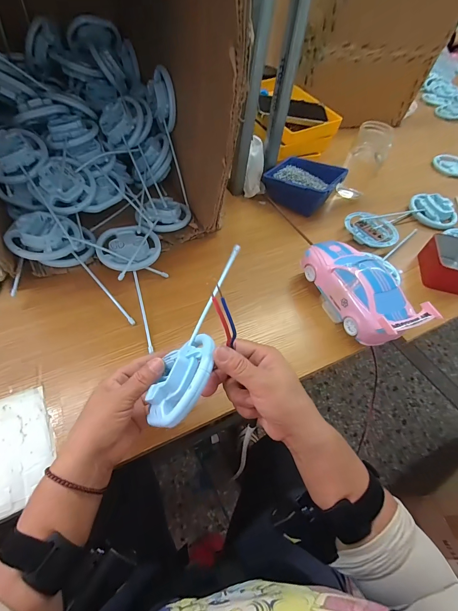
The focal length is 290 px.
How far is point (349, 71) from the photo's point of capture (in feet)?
2.537

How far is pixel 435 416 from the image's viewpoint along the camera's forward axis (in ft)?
3.796

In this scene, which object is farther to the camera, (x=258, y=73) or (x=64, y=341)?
(x=258, y=73)

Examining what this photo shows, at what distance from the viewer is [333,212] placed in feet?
2.351

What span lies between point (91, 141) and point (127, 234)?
19.4cm

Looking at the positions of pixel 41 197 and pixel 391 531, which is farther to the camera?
pixel 41 197

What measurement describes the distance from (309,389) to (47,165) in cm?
109.7

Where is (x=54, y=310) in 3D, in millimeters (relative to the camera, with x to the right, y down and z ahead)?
(-271, 9, 444)

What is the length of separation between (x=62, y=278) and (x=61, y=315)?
75 mm

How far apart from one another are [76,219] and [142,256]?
0.140 m

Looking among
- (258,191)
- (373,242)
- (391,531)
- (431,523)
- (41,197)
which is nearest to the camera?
(391,531)

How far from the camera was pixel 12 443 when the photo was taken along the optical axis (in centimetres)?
32.1

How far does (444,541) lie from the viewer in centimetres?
75.7

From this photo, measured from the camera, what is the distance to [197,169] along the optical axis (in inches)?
21.85

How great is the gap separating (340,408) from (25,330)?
1.111 m

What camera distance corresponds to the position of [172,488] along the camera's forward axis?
3.128 ft

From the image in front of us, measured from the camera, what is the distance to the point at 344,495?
26.2cm

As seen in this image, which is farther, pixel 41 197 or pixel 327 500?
pixel 41 197

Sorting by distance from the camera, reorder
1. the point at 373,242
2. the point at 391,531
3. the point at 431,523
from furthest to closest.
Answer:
1. the point at 431,523
2. the point at 373,242
3. the point at 391,531

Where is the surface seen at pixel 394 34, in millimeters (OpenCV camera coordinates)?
(374, -614, 739)

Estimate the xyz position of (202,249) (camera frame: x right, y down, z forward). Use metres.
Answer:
(-0.052, -0.102, 0.562)

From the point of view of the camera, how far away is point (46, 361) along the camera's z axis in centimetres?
39.6

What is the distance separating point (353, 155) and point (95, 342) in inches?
24.93
